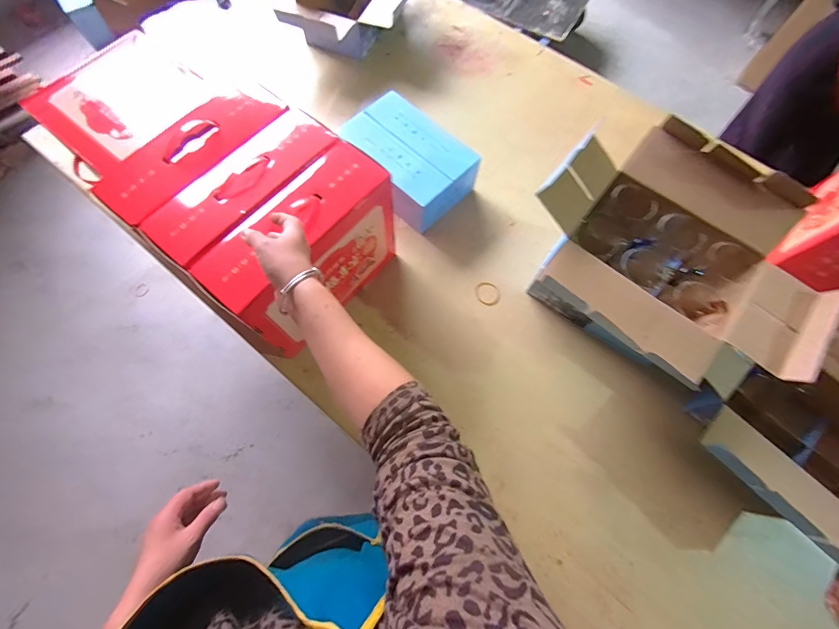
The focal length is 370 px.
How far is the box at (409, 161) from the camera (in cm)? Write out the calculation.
Edges: (368, 105), (455, 205)
True span ≈ 32.4 cm
Apparent span = √((455 − 368)² + (205 − 105)²) = 133 px
Depth = focal length × true span ÷ apparent span = 370 × 32.4 ÷ 133 = 90.1 cm
